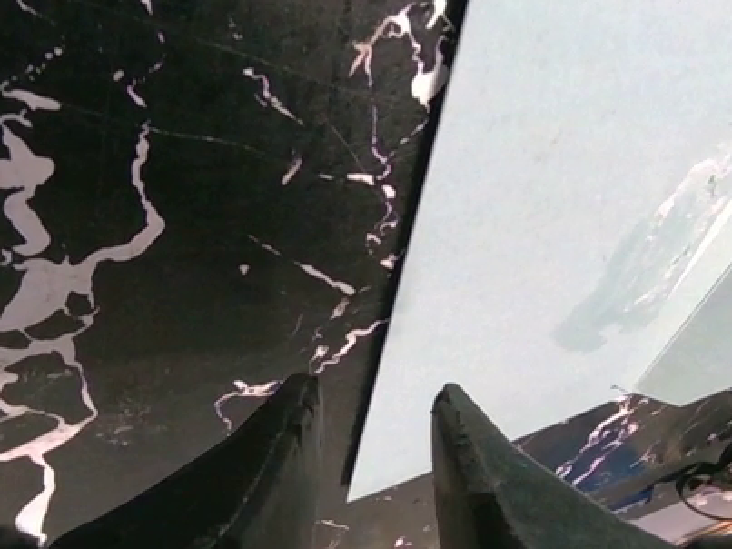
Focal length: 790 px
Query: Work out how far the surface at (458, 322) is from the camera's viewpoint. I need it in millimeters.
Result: 174 mm.
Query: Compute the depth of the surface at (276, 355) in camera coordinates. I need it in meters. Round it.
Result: 0.16 m.
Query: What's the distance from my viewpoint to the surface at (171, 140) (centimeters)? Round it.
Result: 10 cm.
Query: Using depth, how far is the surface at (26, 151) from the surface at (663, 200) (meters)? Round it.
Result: 0.13 m.
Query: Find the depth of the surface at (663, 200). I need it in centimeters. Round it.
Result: 17 cm.
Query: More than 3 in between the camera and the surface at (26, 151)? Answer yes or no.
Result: Yes.
